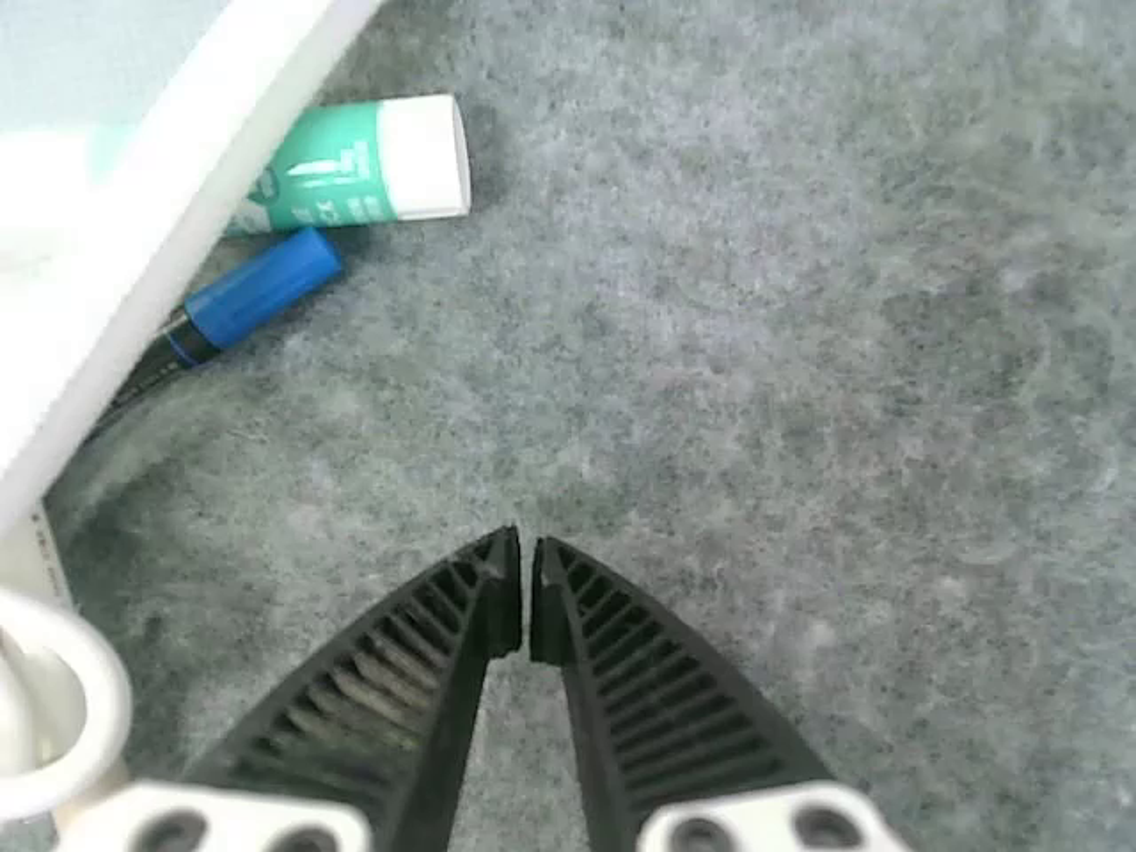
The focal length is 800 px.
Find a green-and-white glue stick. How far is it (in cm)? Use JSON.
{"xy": [355, 162], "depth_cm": 15.3}
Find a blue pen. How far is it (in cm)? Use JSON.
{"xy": [249, 297], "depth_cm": 15.4}
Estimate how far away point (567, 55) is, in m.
0.164
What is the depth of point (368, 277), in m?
0.161
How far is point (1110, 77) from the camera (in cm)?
15.9
